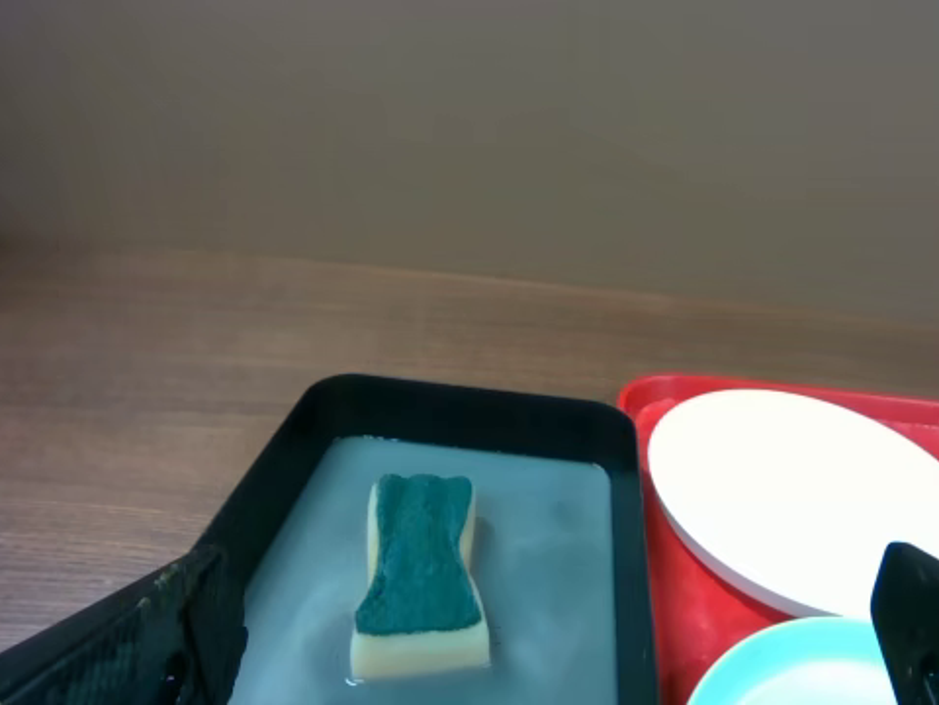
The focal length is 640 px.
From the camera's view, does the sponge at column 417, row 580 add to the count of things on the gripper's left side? yes
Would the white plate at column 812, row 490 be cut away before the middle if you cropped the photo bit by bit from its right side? yes
